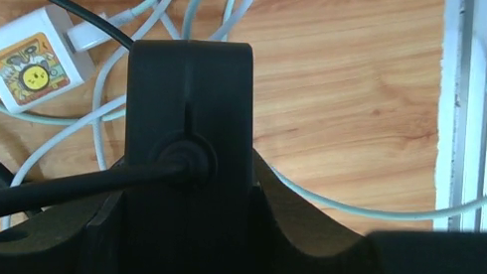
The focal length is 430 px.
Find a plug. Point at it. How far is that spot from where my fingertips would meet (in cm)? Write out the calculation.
Where the fingertips would meet: pixel (194, 156), depth ≈ 14.9 cm
Plug: pixel (32, 64), depth ≈ 15.8 cm
Forward = object depth - fingertip depth = 15.8 - 14.9 = 0.9 cm
Right of the fingertips ≈ -6.1 cm
Down from the fingertips ≈ -3.3 cm
Total distance = sqrt(forward^2 + right^2 + down^2) = sqrt(0.9^2 + (-6.1)^2 + (-3.3)^2) = 7.0 cm
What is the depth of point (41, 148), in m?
0.19
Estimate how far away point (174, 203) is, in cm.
10.2
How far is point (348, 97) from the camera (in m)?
0.21
